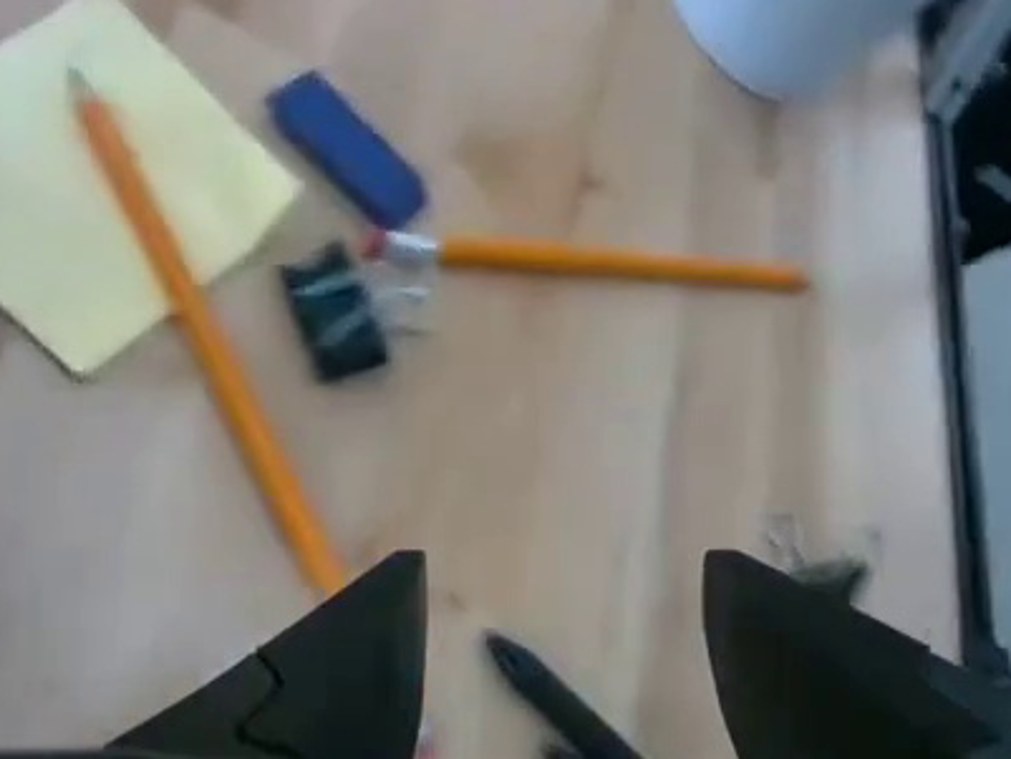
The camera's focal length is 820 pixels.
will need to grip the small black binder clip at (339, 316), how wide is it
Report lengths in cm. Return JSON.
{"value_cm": 1.9}
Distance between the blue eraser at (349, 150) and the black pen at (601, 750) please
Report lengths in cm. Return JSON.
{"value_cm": 17.7}
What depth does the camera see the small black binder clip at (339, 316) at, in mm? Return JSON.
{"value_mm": 209}
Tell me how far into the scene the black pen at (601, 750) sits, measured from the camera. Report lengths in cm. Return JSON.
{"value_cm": 20.8}
